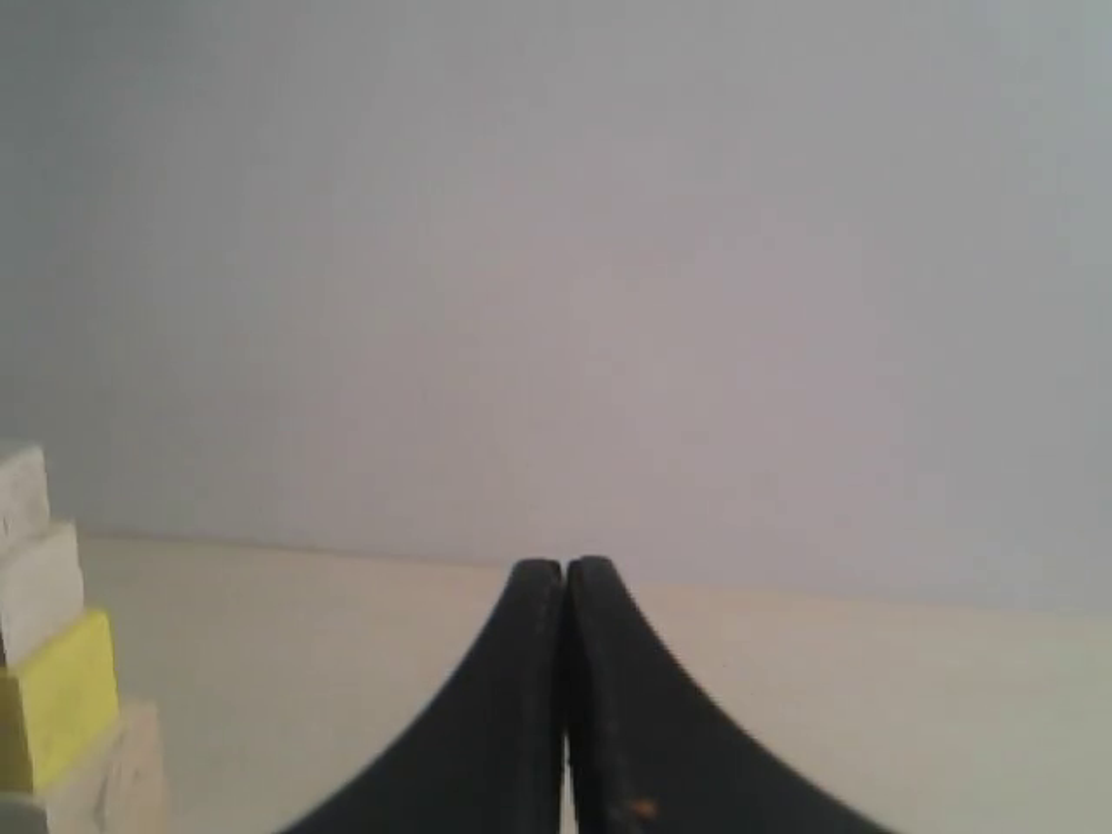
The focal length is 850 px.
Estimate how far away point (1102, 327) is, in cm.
63.6
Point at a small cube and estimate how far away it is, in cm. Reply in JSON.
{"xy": [40, 572], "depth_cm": 37.6}
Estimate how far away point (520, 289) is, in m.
0.690
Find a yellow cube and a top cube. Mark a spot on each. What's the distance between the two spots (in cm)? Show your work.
Yellow cube: pixel (59, 699), depth ≈ 38.2 cm
Top cube: pixel (28, 503), depth ≈ 37.4 cm
Offset across the image ≈ 8.8 cm
Depth offset = 38.2 − 37.4 = 0.8 cm
Straight-line distance = √(offset across the image² + depth offset²) = √(8.8² + 0.8²) = 8.8 cm
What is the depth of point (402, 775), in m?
0.067
